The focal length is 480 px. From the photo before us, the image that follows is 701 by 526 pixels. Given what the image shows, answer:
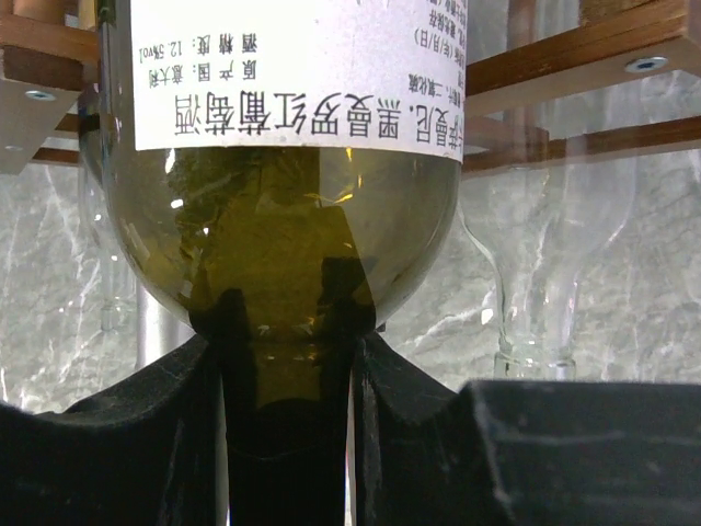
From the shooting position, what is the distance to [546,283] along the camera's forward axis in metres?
0.19

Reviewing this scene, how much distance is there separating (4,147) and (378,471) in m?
0.22

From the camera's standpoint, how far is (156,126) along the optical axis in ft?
0.24

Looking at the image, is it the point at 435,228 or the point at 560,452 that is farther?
the point at 435,228

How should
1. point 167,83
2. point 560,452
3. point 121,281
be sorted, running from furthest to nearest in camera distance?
point 121,281 → point 167,83 → point 560,452

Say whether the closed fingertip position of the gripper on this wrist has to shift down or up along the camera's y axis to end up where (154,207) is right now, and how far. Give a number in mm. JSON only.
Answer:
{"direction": "up", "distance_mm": 28}

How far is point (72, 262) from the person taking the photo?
1.226 ft

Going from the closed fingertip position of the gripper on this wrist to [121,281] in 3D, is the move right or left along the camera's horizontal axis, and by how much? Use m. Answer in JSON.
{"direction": "left", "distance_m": 0.167}

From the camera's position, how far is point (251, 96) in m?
0.07

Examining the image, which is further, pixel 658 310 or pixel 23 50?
pixel 658 310

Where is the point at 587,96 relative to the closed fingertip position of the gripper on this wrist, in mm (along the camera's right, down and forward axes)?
(112, -85, 50)

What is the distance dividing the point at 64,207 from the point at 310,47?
1.253 ft

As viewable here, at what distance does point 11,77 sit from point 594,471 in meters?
0.15

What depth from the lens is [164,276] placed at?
3.46 inches

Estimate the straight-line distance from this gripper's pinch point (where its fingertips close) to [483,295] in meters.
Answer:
0.21

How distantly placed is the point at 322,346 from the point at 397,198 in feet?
0.11

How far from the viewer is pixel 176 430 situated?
0.240 ft

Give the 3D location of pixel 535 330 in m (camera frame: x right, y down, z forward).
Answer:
(0.071, 0.026, 0.191)

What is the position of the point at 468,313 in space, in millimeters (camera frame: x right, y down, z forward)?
(80, 35, 333)

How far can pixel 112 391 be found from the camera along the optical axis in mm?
78

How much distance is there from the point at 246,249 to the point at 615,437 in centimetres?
6.1

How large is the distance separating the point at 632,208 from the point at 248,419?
0.30 m

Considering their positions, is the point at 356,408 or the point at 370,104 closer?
the point at 370,104

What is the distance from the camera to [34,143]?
7.61 inches

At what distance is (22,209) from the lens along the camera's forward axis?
14.92 inches

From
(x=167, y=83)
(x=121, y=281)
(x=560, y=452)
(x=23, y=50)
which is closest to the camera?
(x=560, y=452)

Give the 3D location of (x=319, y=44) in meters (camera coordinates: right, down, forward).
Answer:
(-0.005, -0.032, 0.070)
